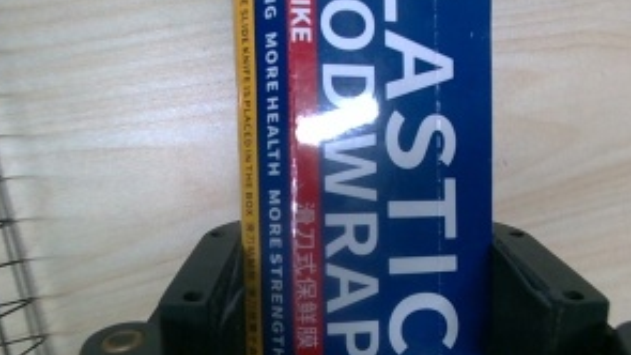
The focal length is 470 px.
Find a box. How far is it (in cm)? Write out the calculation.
Position in the image: (364, 65)
Endpoints: (244, 226), (490, 226)
Apparent size = 490 - 244 = 246 px
True size ≈ 4.8 cm
Depth = focal length * true size / apparent size = 470 * 4.8 / 246 = 9.2 cm
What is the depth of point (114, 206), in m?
0.15
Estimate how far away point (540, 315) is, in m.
0.07
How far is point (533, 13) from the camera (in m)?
0.15
